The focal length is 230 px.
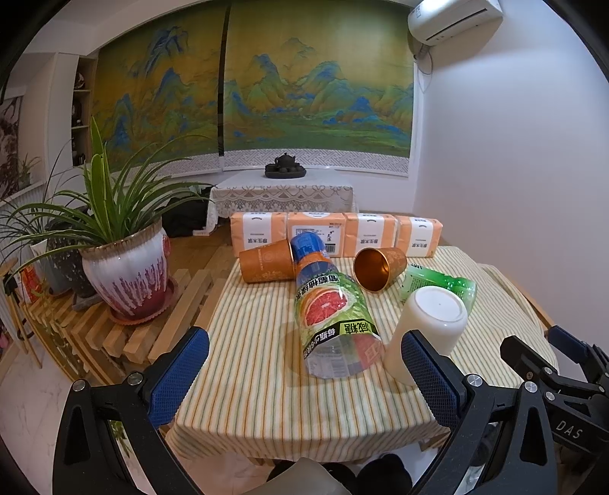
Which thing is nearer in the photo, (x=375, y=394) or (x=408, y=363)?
(x=408, y=363)

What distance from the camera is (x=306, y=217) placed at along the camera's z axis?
44.5 cm

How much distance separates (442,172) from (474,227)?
50.2 centimetres

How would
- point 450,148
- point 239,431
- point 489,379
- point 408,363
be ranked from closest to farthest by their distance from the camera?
1. point 408,363
2. point 239,431
3. point 489,379
4. point 450,148

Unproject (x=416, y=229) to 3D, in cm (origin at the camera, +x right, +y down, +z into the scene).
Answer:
(23.5, -6.3, 45.8)

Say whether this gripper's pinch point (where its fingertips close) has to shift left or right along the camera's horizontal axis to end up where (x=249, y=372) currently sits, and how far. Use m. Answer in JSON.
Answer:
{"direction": "left", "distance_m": 0.064}

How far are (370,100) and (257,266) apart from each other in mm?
1713

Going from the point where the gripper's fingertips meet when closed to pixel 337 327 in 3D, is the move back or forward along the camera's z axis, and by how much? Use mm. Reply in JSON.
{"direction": "forward", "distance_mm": 73}

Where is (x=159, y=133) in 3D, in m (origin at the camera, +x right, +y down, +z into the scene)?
(-1.208, -1.038, 1.448)

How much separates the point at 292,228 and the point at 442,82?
5.531ft

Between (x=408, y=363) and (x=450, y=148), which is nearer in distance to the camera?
(x=408, y=363)

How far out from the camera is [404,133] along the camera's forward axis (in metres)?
1.55

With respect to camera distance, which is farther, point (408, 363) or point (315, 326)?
point (315, 326)

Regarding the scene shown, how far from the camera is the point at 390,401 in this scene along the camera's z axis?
0.674 feet

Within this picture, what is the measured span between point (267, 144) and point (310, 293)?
1.65 m

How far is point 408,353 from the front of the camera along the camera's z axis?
9.9 centimetres

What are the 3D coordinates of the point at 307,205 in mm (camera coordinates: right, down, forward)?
(6, -258, 1111)

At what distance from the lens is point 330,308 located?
0.740ft

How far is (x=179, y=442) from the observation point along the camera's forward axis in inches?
6.91

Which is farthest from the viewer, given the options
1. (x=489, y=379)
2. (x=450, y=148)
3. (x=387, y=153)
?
(x=387, y=153)

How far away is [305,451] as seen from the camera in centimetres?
18.3

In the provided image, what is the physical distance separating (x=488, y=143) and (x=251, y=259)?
1.30 metres

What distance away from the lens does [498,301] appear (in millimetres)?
338

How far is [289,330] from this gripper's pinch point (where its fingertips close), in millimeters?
182

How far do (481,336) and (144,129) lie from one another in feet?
7.70

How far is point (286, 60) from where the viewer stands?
1268 mm

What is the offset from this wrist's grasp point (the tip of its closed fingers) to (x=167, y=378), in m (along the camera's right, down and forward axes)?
(-0.051, 0.009, -0.063)
